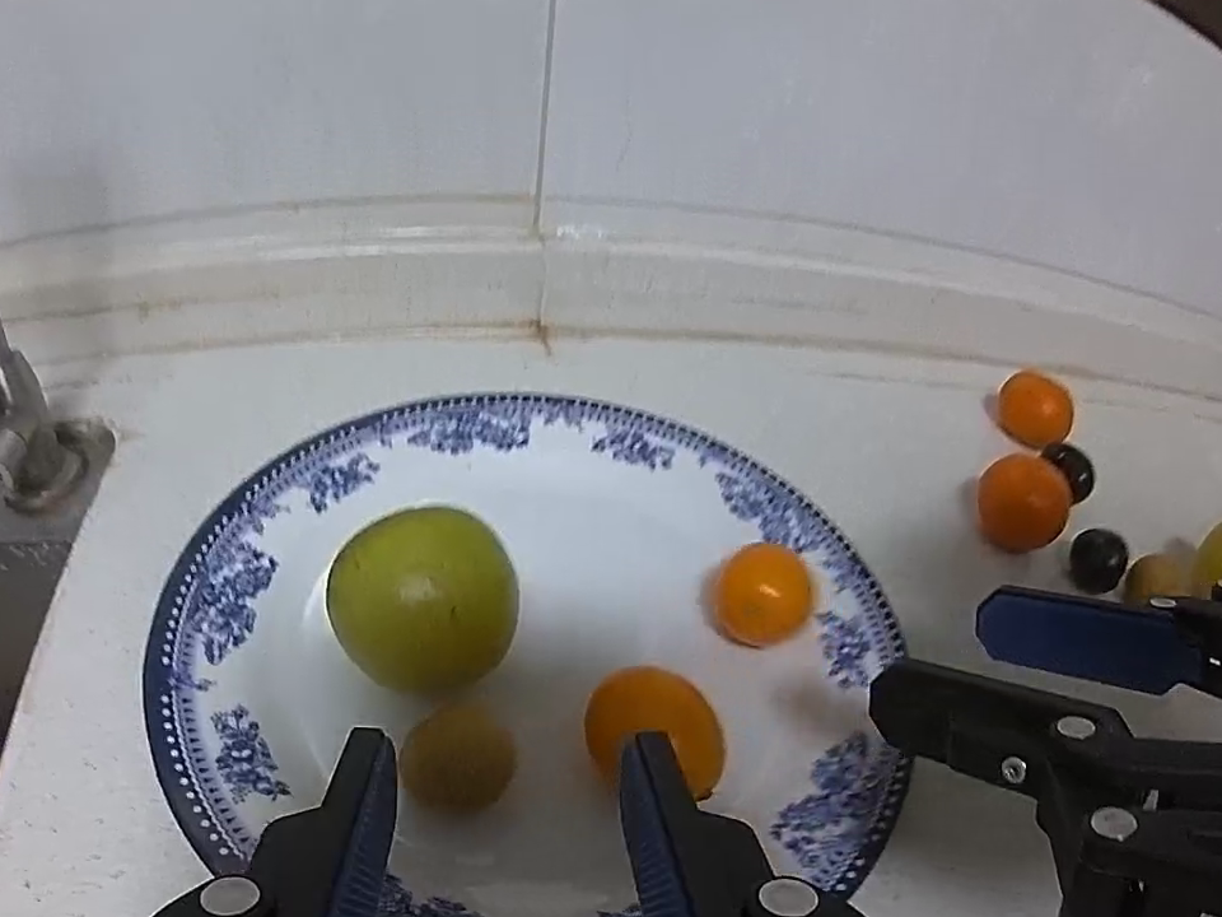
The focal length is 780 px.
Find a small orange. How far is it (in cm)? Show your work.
Location: (640, 697)
Edge pixels: (584, 720), (723, 740)
Span in pixels = √((723 - 584)² + (740 - 720)²) = 140 px
Physical span ≈ 3.4 cm
Distance = focal length · physical span / span in pixels = 780 · 3.4 / 140 = 18.9 cm
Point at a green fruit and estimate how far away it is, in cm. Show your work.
Location: (421, 592)
Edge pixels: (341, 643), (509, 559)
Span in pixels = √((509 - 341)² + (643 - 559)²) = 188 px
Physical span ≈ 4.7 cm
Distance = focal length · physical span / span in pixels = 780 · 4.7 / 188 = 19.5 cm
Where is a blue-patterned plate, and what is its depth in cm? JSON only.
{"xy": [612, 507], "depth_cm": 26.6}
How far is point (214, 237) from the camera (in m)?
0.32
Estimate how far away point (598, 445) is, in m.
0.28
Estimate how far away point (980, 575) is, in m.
0.26
